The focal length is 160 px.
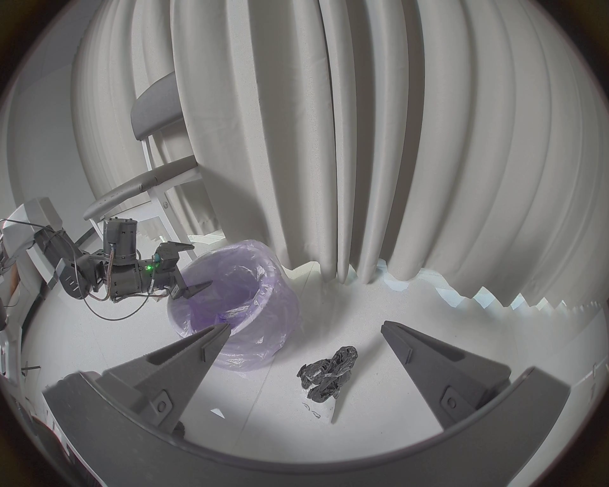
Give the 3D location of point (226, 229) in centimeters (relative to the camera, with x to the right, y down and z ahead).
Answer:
(-27.1, -5.4, 54.9)

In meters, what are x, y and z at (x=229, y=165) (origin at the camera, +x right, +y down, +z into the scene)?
(-0.217, -0.234, 0.432)

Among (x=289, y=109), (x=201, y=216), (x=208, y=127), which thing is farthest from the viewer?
(x=201, y=216)

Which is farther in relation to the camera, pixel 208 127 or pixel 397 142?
pixel 208 127

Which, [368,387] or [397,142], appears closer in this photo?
[397,142]

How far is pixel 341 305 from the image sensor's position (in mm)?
487

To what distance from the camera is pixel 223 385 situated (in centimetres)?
31.4

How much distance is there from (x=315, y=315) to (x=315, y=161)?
1.359 ft

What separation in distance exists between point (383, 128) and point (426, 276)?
1.722 ft

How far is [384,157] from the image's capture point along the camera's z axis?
0.268 m

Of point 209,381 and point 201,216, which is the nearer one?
point 209,381

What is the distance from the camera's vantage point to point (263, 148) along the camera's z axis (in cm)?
32.2

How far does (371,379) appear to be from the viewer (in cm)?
31.2

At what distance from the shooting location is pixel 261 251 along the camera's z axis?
34.2 centimetres

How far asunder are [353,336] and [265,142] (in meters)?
0.529

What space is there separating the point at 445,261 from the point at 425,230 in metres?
0.137

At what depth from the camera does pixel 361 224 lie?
412mm

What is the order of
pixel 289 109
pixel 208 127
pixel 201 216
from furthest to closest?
pixel 201 216
pixel 208 127
pixel 289 109

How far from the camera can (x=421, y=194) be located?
0.297 m

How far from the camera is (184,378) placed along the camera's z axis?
0.151 ft

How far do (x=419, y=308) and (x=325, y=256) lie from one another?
1.144 ft

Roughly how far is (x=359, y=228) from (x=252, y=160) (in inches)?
13.64

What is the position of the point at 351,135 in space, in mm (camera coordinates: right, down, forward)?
(85, -192, 250)
